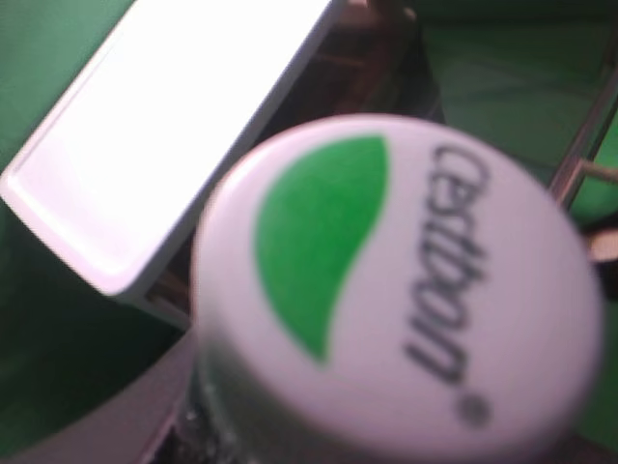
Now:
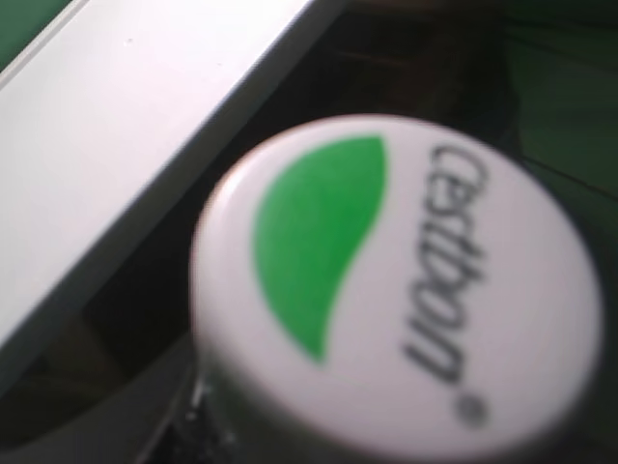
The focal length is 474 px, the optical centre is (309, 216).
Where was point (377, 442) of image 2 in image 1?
moved
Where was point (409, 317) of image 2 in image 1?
moved
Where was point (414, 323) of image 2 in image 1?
moved
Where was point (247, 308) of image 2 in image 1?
moved
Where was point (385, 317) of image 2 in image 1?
moved
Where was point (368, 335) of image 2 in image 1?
moved
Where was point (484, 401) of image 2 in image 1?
on the gripper
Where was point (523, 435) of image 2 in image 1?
on the gripper
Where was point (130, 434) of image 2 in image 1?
on the gripper
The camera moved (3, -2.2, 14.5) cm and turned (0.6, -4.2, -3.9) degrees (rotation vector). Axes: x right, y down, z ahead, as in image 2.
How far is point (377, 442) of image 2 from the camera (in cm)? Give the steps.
Same point in image 1: it moved, so can't triangulate
Depth by eye: about 5.0 cm
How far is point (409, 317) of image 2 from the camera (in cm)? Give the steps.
Same point in image 1: it moved, so can't triangulate
Depth by eye: about 5.6 cm
